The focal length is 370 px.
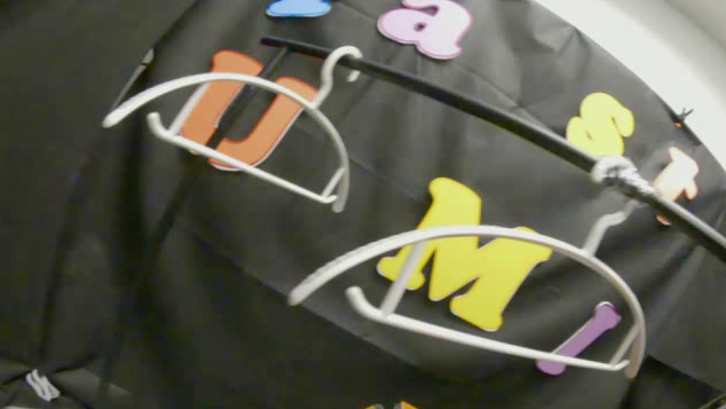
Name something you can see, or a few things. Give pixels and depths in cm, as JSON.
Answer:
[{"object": "rail", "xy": [533, 138], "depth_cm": 25.9}]

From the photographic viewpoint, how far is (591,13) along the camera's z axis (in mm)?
1063

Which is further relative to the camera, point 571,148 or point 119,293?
point 119,293

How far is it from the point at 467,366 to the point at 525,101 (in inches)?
27.82

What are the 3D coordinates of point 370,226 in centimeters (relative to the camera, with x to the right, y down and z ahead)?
(1.5, 5.0, 75.2)

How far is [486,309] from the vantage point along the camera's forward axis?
72.3 cm

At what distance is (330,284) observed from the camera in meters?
0.747

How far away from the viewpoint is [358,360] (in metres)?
0.742

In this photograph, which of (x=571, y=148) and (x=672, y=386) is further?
(x=672, y=386)

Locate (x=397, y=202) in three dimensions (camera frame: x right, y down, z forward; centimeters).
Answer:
(7.2, -0.6, 75.3)

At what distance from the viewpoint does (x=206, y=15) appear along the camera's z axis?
744mm

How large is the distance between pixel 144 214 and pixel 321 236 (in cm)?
46.0

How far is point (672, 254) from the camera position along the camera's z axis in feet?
2.499

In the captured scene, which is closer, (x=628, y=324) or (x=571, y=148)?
(x=571, y=148)

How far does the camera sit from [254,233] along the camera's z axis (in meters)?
0.765

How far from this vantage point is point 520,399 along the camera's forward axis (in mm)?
740

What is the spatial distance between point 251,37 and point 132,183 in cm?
49.0

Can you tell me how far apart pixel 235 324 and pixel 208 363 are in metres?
0.158
